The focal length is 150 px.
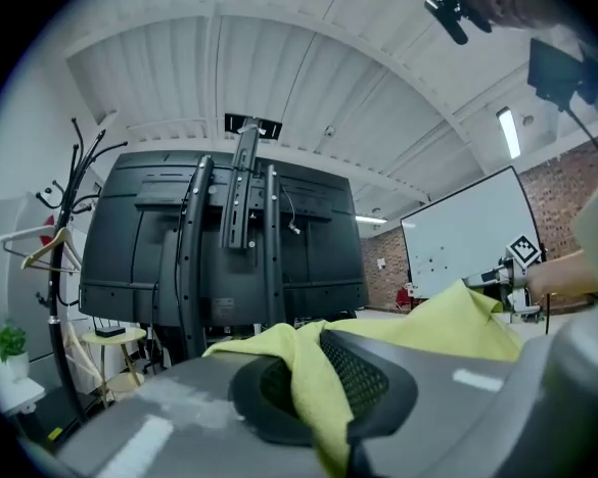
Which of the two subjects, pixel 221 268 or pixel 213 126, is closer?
pixel 221 268

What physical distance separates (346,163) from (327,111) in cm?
91.6

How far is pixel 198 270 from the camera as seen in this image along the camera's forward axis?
33.8 cm

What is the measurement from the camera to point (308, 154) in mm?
2062

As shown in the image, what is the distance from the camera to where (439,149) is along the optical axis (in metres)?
1.670

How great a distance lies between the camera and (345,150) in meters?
2.016

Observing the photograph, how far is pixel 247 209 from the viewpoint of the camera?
456mm

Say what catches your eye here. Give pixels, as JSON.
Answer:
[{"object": "ribbed white ceiling", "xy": [286, 79]}, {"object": "large black screen", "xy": [134, 242]}, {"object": "strip light", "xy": [509, 134]}]

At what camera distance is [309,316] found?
471 mm

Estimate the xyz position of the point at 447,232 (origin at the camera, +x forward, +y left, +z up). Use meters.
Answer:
(1.003, -1.268, 0.081)

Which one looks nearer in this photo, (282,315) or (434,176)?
(282,315)

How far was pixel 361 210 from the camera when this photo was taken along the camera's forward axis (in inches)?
145.82

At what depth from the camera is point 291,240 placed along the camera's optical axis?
0.564 meters

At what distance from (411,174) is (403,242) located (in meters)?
1.764

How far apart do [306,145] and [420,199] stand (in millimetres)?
2693

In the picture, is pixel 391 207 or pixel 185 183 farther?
pixel 391 207

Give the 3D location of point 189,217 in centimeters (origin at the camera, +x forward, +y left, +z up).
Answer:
(35.1, 27.6, 5.8)

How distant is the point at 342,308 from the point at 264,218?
1.377 feet
